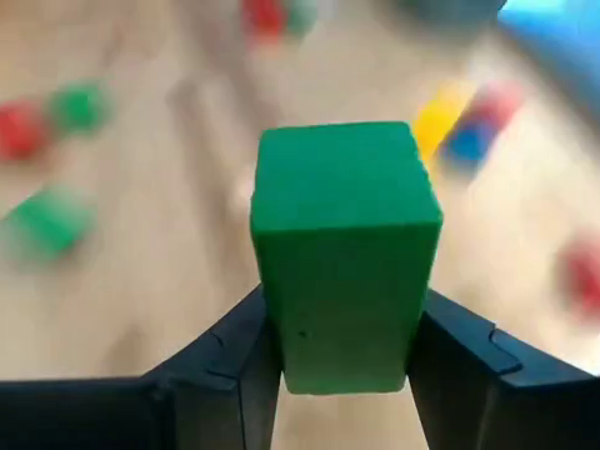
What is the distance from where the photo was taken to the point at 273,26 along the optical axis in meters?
0.41

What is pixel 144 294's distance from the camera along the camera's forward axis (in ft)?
0.82

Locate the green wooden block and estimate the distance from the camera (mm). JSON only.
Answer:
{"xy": [344, 250], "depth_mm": 67}

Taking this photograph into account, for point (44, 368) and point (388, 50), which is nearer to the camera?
point (44, 368)

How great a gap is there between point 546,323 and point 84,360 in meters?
0.30

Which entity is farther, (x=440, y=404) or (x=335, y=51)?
(x=335, y=51)

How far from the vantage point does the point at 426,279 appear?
7.2 centimetres

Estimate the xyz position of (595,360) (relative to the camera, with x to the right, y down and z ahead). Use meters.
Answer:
(0.203, 0.093, 0.275)

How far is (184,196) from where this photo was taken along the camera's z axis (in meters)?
0.29

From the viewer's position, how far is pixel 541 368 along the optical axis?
0.06 meters

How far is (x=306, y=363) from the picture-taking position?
9.2 centimetres

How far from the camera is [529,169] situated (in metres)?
0.36

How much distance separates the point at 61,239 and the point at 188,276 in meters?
0.08

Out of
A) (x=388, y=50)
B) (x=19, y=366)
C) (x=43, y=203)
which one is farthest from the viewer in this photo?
(x=388, y=50)

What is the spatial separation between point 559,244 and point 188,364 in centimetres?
34.6

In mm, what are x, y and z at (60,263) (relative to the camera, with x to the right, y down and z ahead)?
(-148, 23, 252)

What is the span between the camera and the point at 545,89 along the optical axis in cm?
43.6

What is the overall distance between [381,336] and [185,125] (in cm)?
28.6
